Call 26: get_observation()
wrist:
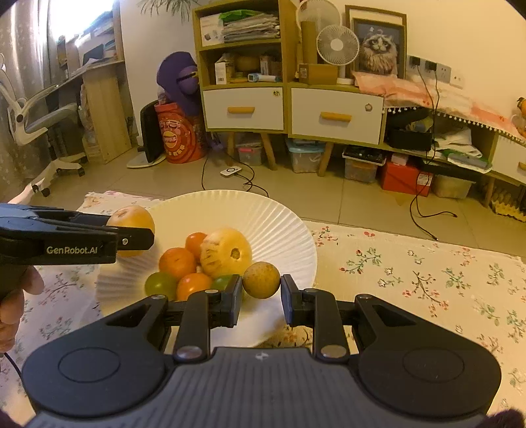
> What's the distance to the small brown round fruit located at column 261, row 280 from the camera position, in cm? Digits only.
13.6
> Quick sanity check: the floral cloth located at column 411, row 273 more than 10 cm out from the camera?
Yes.
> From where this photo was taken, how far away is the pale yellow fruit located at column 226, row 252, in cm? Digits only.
21.4
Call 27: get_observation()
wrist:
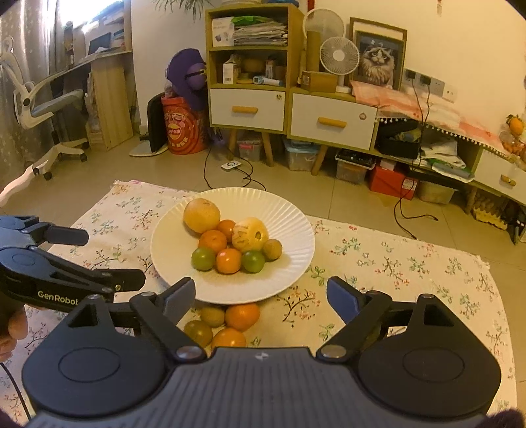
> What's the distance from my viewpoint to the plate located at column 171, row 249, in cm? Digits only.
30.1
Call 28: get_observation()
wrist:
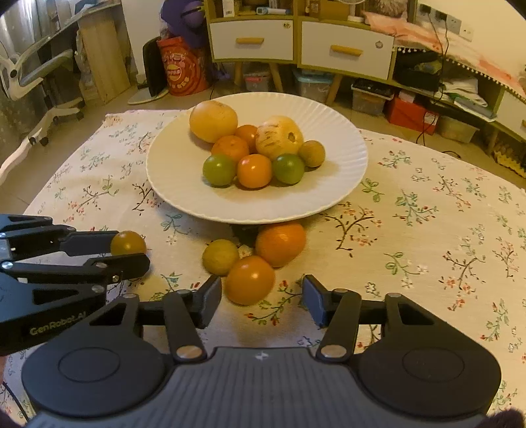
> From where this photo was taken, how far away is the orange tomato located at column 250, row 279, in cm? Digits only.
15.2
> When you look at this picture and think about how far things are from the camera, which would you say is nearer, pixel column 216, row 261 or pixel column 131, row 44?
pixel column 216, row 261
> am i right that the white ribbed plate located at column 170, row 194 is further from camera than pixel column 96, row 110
No.
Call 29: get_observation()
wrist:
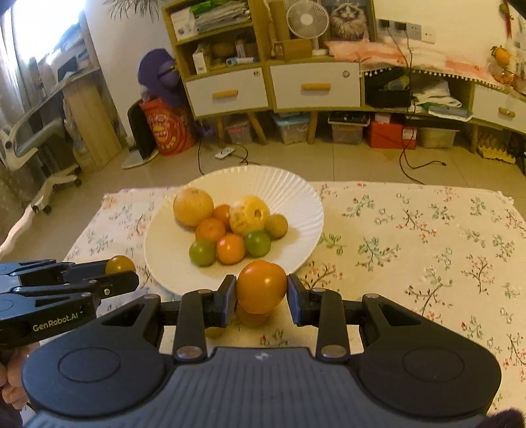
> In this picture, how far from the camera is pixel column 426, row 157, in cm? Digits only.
88.5
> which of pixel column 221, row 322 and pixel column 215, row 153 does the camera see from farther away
pixel column 215, row 153
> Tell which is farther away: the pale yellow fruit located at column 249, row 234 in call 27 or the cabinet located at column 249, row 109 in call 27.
cabinet
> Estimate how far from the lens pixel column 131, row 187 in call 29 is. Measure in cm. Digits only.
115.9
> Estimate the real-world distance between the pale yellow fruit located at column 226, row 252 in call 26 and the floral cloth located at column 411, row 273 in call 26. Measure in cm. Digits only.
19.7
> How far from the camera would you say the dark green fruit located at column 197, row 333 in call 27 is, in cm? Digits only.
22.8
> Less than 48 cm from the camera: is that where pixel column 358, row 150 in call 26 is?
No.
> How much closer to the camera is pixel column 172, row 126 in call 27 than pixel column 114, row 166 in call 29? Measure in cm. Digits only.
20.6
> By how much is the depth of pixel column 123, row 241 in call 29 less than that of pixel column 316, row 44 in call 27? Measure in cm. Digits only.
52.1
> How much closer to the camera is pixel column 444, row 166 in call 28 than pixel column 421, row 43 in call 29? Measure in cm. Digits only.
47.8
